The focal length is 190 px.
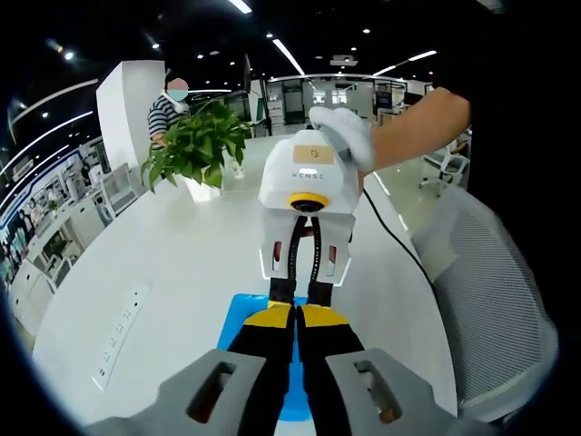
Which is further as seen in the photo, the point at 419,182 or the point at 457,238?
the point at 419,182

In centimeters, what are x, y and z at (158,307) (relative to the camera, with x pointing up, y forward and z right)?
(-17.8, 28.4, -27.3)

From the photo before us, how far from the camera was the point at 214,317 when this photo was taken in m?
0.28

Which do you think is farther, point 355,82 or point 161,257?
point 355,82

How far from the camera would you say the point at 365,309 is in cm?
26.9

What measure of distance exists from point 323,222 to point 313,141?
0.07 metres

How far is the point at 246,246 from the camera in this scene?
427 millimetres

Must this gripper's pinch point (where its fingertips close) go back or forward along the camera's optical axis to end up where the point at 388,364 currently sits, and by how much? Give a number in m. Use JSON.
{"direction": "back", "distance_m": 0.071}

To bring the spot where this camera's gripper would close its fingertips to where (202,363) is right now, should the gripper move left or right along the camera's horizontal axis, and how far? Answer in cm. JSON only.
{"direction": "left", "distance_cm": 3.4}

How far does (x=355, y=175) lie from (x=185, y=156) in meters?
0.54

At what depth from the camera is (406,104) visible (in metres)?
3.72

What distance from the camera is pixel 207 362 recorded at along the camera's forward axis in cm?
4.7

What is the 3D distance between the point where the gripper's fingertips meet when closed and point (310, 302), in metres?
0.05

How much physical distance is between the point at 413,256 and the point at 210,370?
0.41m

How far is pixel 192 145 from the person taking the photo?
0.46m

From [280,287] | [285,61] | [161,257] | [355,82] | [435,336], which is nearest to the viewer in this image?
[280,287]

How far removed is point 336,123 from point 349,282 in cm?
27.8

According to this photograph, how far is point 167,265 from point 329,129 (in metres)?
0.46

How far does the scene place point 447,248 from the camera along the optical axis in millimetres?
290

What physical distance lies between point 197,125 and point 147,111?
2.93 metres

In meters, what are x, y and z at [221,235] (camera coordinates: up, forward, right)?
(-0.044, 0.470, -0.189)

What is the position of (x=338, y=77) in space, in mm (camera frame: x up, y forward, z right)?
(4430, 4717, 1384)

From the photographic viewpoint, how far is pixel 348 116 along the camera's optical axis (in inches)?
4.52

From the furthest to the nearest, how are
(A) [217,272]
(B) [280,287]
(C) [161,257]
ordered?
(C) [161,257] > (A) [217,272] > (B) [280,287]

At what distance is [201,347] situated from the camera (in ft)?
0.74

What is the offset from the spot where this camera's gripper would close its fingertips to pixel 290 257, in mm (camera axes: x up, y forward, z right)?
(23, 56, -6)

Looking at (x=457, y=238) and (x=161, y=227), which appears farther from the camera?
(x=161, y=227)
